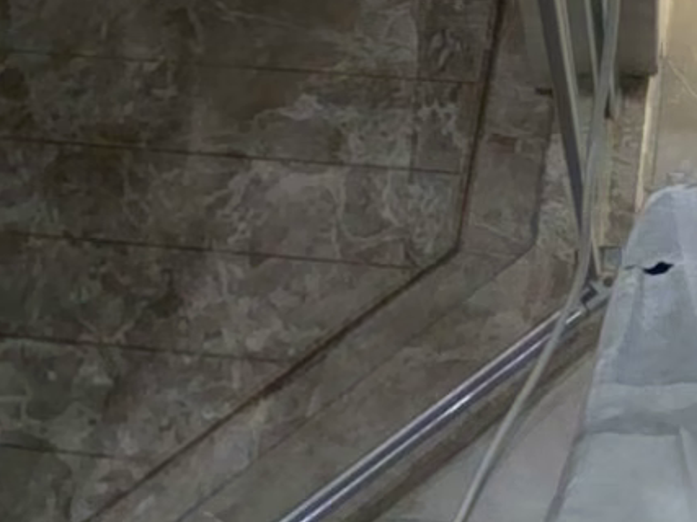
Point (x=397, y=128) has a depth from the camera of 30.0 in.
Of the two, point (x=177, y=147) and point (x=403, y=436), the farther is point (x=177, y=147).
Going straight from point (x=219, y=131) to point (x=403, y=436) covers 10.4 in.
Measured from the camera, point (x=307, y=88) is 31.0 in away.
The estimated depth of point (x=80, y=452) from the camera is 28.3 in.
